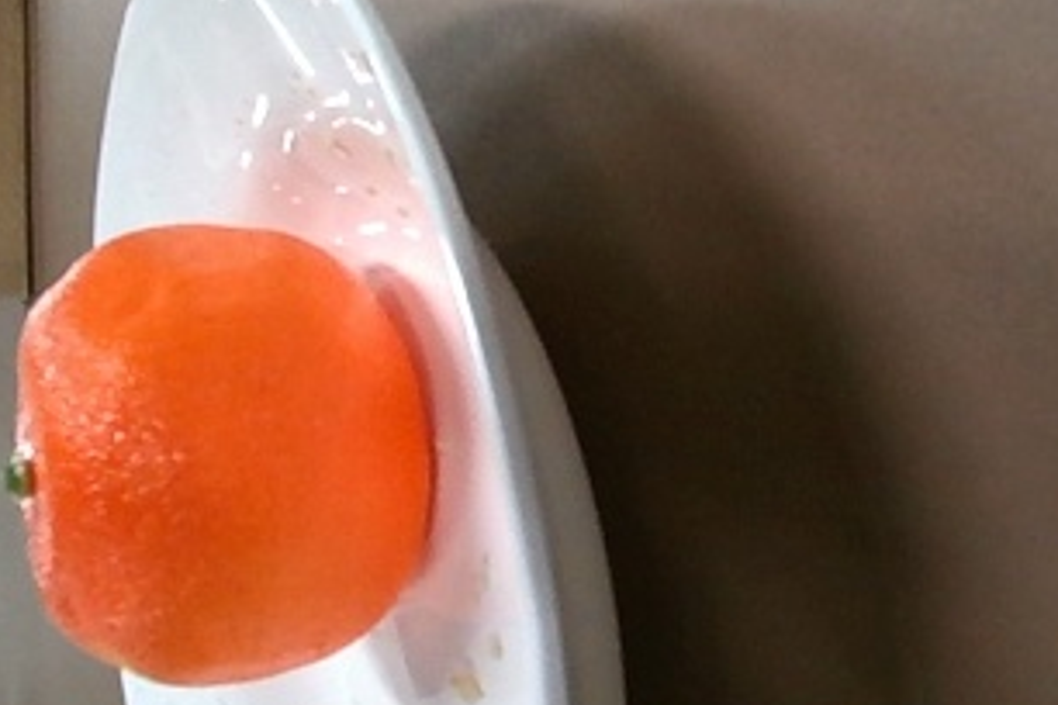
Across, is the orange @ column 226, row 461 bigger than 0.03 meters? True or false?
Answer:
true
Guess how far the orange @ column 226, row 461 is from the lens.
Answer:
approx. 0.183 meters
